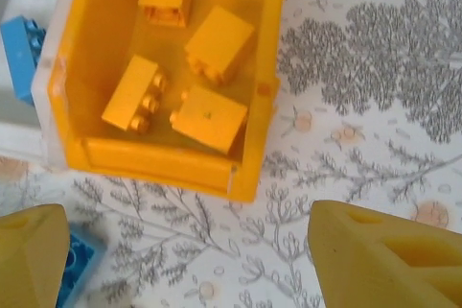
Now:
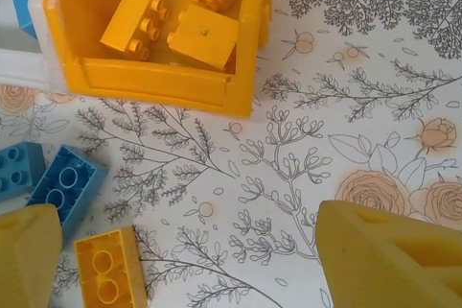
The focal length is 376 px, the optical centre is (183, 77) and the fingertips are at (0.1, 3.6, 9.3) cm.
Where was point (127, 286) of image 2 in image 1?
out of view
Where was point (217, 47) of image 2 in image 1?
[221, 131]
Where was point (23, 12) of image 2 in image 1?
[20, 82]
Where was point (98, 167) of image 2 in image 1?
[96, 246]
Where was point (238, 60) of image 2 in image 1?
[245, 151]
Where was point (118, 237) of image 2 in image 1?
out of view
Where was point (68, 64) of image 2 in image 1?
[70, 144]
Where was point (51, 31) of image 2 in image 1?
[54, 115]
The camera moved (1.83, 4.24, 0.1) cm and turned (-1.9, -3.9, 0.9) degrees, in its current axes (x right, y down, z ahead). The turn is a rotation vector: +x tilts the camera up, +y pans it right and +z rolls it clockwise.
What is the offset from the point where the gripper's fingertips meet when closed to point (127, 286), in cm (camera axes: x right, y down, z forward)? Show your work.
Match in image 1: out of view, so can't triangulate
Depth ≈ 21.6 cm
Right of the camera ≈ -3.3 cm
Down from the camera ≈ 12.2 cm
From the fingertips = (right, down, depth) - fingertips = (-3.3, 12.2, 21.6) - (0.1, 3.6, 9.3) = (-3.4, 8.6, 12.3) cm
Between the fingers? no
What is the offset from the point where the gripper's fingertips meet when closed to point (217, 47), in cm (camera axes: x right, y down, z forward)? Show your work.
Match in image 1: (221, 131)
Lens distortion: small
Without the rotation = (221, 131) rotated by (1.9, 3.9, -0.9) degrees = (248, 118)
Parallax in y = 118 - 47 = 71 px
Pixels from centre = 118 - 77 = 41 px
Depth = (focal length · move down - pixels from centre · move ahead) / parallax = (376 · 4.24 - 41 · 0.1) / 71 = (1594.24 - 4.1) / 71 = 1590.14 / 71 = 22.4 cm
Right of the camera = (x - centre x) · depth / focal length = (217 - 183) · 22.4 / 376 = 2.0 cm
Down from the camera = (y - centre y) · depth / focal length = (47 - 77) · 22.4 / 376 = -1.8 cm
From the fingertips = (right, down, depth) - fingertips = (2.0, -1.8, 22.4) - (0.1, 3.6, 9.3) = (1.9, -5.4, 13.1) cm
Between the fingers? no
